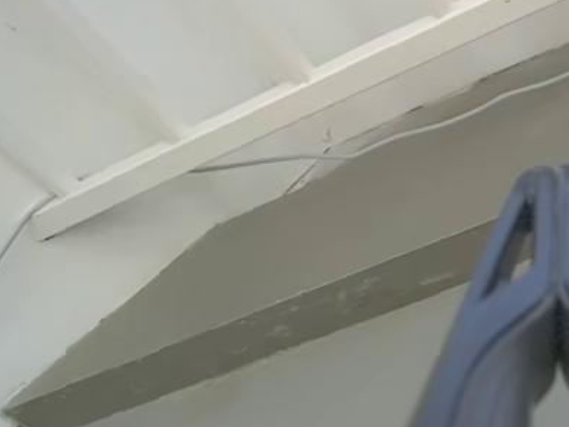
Measure how far pixel <247, 385> and pixel <451, 89> are from each other. Use inches. Number only.

19.4

What's the spatial distance between pixel <436, 106> and pixel <363, 300>, in inches? Number only.

12.8

depth of pixel <436, 106>
Use inches. Number only.

40.9

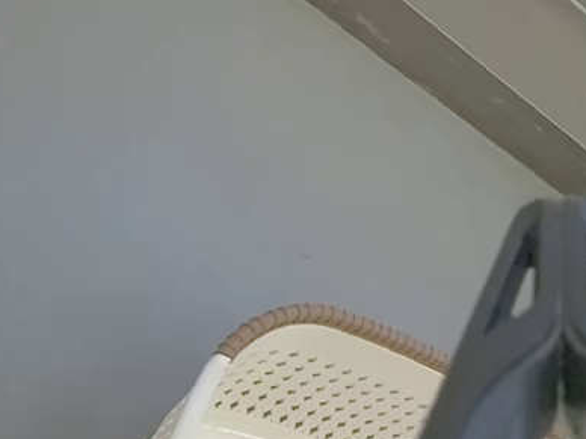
Measure how far pixel <316, 204> and pixel <228, 230> are from each other. Use inches. Number only.

3.3

What's the spatial distance between pixel <225, 95> and pixel <188, 415>, in inches? Number only.

13.4

depth of pixel <225, 3>
Use inches. Number only.

26.8

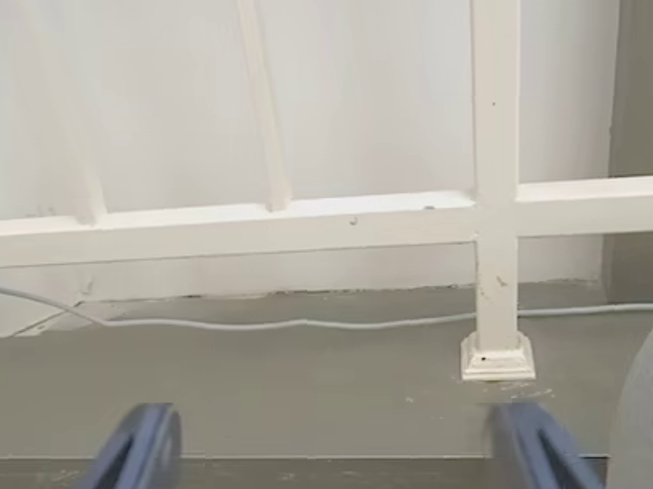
Measure how far pixel <591, 195> and pixel <221, 82> are from each other. Use inches. Number only.

18.3

What's the spatial distance between pixel <562, 309> and pixel <482, 224>, in inches? Number only.

8.9

depth of pixel <26, 130>
Use inches. Number only.

39.6

